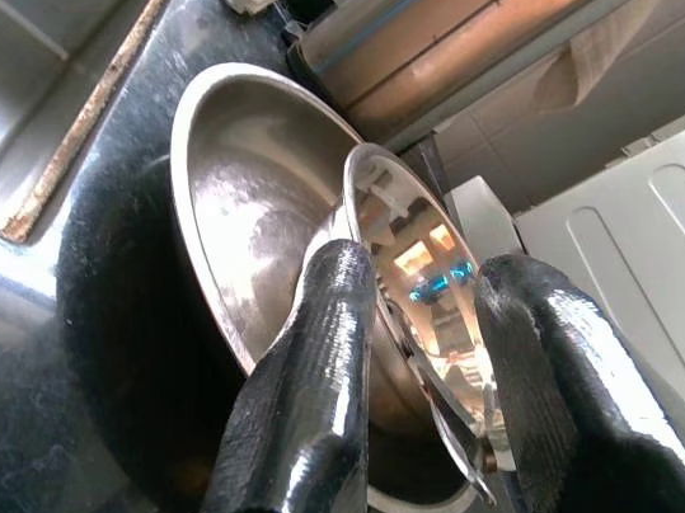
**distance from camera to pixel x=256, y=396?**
Maybe 6.3 cm.

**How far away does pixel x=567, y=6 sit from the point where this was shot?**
Around 32.6 cm.

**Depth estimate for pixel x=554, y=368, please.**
I'd estimate 6.3 cm.

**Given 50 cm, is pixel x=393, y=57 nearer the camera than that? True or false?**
True

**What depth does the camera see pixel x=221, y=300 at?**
Depth: 13.0 cm.

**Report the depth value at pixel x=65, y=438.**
10.9 cm, roughly.

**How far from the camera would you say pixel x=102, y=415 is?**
Approximately 11.9 cm.

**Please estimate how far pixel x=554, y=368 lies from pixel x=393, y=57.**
Approximately 32.9 cm.

